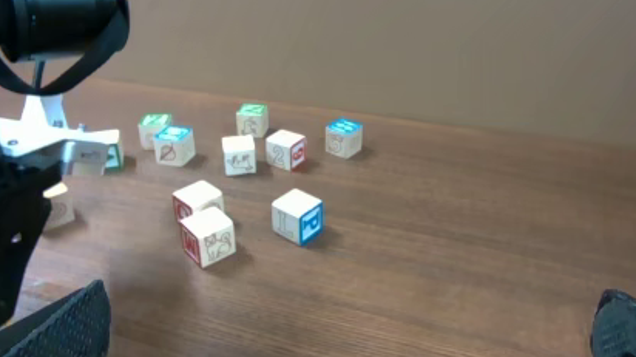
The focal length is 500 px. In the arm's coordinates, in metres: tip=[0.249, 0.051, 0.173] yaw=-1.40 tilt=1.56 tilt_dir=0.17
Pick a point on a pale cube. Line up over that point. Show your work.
Pale cube: pixel (207, 226)
Where the gripper would land: below the image
Offset right in the image ≈ -0.103 m
Offset up in the image ≈ 0.234 m
Image right, in the arm's axes = (cos(yaw), sin(yaw)) = (cos(-1.40), sin(-1.40)) = (0.170, -0.985)
Image up, in the arm's axes = (-sin(yaw), cos(yaw)) = (0.985, 0.170)
Move = offset right · image right + offset up · image up = -0.103 · (0.170, -0.985) + 0.234 · (0.985, 0.170) = (0.213, 0.141) m
Goal = tip + move = (0.249, 0.051) + (0.213, 0.141) = (0.462, 0.192) m
Distance to move = √(0.213² + 0.141²) = 0.255 m
Lined up already (within 0.02 m)? 0.255 ≥ 0.02, so no
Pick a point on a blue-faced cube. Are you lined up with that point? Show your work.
Blue-faced cube: pixel (297, 207)
Where the gripper would land: below the image
Offset right in the image ≈ -0.039 m
Offset up in the image ≈ 0.262 m
Image right, in the arm's axes = (cos(yaw), sin(yaw)) = (cos(-1.40), sin(-1.40)) = (0.170, -0.985)
Image up, in the arm's axes = (-sin(yaw), cos(yaw)) = (0.985, 0.170)
Move = offset right · image right + offset up · image up = -0.039 · (0.170, -0.985) + 0.262 · (0.985, 0.170) = (0.251, 0.083) m
Goal = tip + move = (0.249, 0.051) + (0.251, 0.083) = (0.500, 0.134) m
Distance to move = √(0.251² + 0.083²) = 0.264 m
Lined up (within 0.02 m)? 0.264 ≥ 0.02, so no
